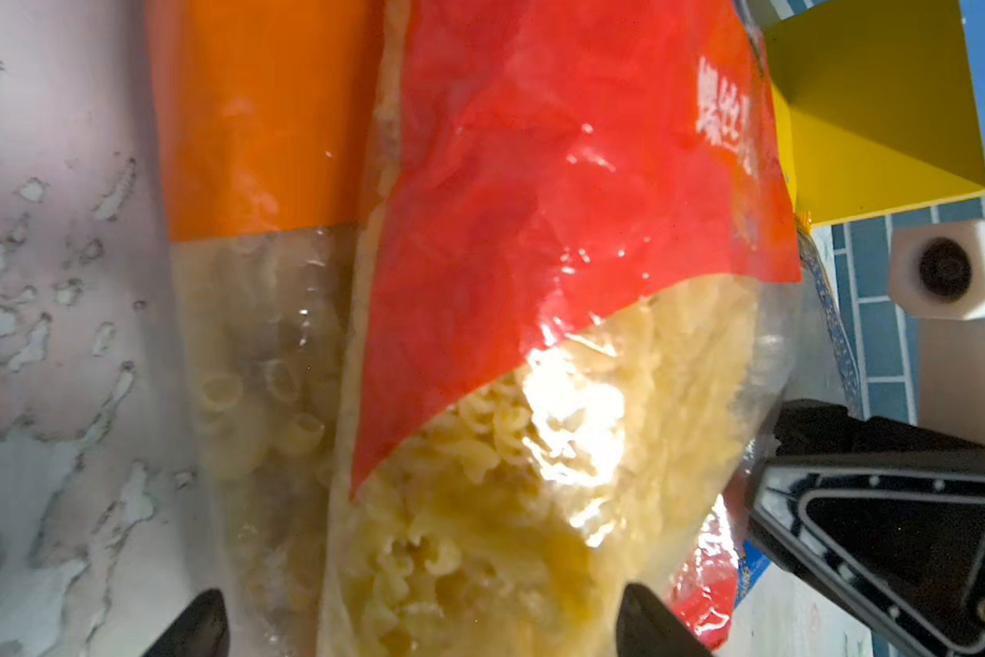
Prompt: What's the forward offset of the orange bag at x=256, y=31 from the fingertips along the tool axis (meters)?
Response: About 0.045 m

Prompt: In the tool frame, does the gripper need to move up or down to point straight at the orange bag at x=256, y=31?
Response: Up

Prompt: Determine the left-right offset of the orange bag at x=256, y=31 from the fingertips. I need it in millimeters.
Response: 28 mm left

